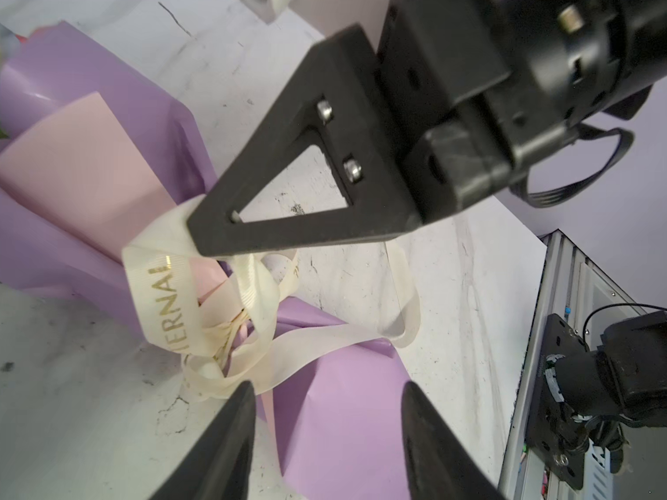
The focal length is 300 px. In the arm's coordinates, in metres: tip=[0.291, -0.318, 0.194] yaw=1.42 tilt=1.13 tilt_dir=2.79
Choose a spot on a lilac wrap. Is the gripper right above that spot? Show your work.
Lilac wrap: pixel (62, 67)
Where the gripper would land: (238, 439)
Offset right in the image ≈ -0.140 m
Offset up in the image ≈ 0.150 m
Image right, in the arm's axes = (cos(yaw), sin(yaw)) = (cos(1.42), sin(1.42)) = (0.150, 0.989)
Image up, in the arm's axes = (-sin(yaw), cos(yaw)) = (-0.989, 0.150)
Move = offset right × image right + offset up × image up = -0.140 × (0.150, 0.989) + 0.150 × (-0.989, 0.150) = (-0.169, -0.116) m
Target = tip + move = (0.291, -0.318) + (-0.169, -0.116) = (0.122, -0.434) m
Distance to move = √((-0.169)² + (-0.116)²) = 0.205 m
Lined up (within 0.02 m)? 0.205 ≥ 0.02, so no
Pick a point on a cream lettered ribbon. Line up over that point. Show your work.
Cream lettered ribbon: pixel (193, 329)
Where the gripper would land: (238, 439)
Offset right in the image ≈ -0.045 m
Offset up in the image ≈ 0.038 m
Image right, in the arm's axes = (cos(yaw), sin(yaw)) = (cos(1.42), sin(1.42)) = (0.150, 0.989)
Image up, in the arm's axes = (-sin(yaw), cos(yaw)) = (-0.989, 0.150)
Move = offset right × image right + offset up × image up = -0.045 × (0.150, 0.989) + 0.038 × (-0.989, 0.150) = (-0.044, -0.039) m
Target = tip + move = (0.291, -0.318) + (-0.044, -0.039) = (0.247, -0.357) m
Distance to move = √((-0.044)² + (-0.039)²) = 0.059 m
Lined up before moving (within 0.02 m)? 0.059 ≥ 0.02, so no
